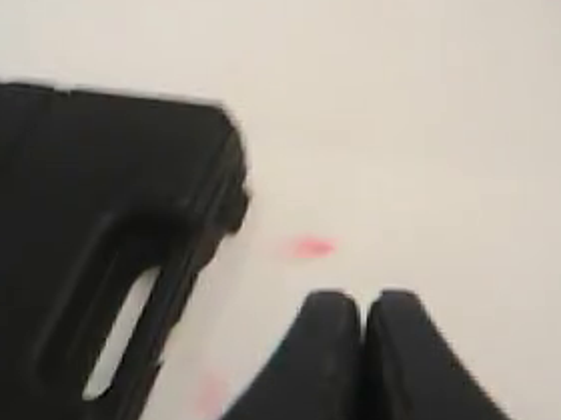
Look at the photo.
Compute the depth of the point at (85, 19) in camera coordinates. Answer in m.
0.71 m.
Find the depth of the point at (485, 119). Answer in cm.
60 cm.
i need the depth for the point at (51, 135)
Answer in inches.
22 in.
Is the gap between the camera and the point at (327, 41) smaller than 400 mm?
Nope.
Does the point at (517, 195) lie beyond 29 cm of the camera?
Yep.
